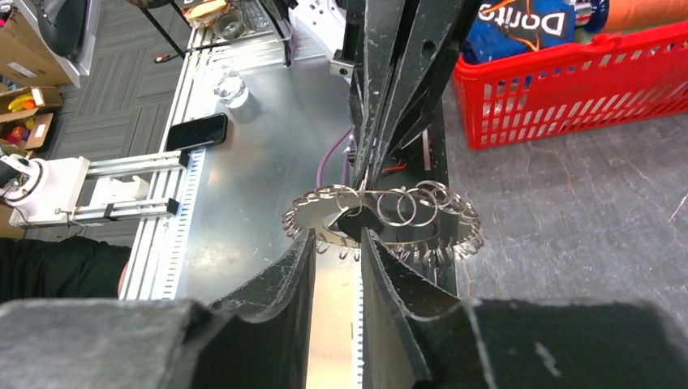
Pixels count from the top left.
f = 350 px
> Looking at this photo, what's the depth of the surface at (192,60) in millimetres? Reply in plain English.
It's about 887mm away.
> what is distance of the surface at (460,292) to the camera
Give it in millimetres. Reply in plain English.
The depth is 519mm.
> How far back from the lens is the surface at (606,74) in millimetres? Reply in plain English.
Approximately 413mm.
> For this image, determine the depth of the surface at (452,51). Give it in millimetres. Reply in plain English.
Estimated at 206mm.
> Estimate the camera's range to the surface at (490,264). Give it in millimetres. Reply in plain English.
About 522mm.
